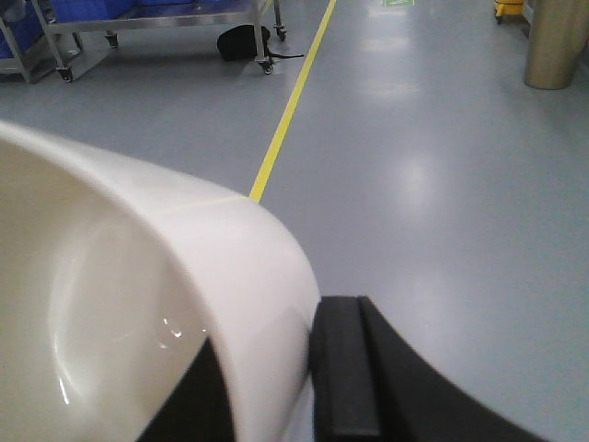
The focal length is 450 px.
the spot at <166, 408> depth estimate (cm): 7.6
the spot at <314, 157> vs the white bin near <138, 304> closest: white bin near <138, 304>
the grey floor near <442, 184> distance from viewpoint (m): 1.777
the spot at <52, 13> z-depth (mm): 3113
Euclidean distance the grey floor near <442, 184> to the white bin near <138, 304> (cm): 173.9
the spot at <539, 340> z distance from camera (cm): 119.2
